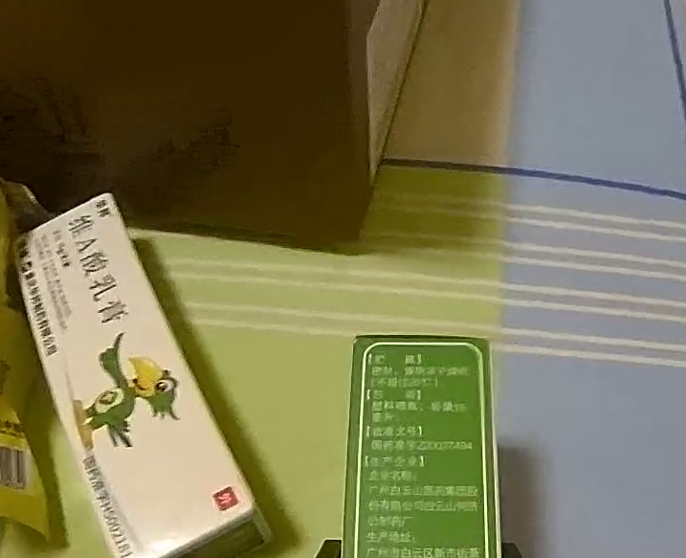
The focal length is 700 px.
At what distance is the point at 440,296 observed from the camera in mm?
229

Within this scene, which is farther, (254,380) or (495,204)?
(495,204)

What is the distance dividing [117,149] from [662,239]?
0.188 meters

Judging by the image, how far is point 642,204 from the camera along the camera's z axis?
0.814 feet

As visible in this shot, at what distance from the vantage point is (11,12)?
17.9 cm

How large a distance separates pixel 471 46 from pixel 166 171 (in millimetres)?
152

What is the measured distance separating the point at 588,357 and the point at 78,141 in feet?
0.582

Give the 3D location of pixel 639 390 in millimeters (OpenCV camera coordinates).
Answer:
(91, 33, 205)

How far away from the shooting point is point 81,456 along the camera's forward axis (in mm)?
176

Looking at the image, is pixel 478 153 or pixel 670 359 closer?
pixel 670 359

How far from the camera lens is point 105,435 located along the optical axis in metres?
0.179

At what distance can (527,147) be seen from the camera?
266 millimetres

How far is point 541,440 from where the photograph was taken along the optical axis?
0.197m

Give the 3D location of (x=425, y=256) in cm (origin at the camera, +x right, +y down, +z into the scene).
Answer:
(2.7, -0.8, 23.9)

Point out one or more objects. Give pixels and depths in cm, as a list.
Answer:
- long green box [426,531]: 11.8 cm
- bird [133,386]: 18.8 cm

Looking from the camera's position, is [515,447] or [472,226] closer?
[515,447]

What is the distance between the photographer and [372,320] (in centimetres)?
22.6

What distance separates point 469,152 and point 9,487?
0.640ft
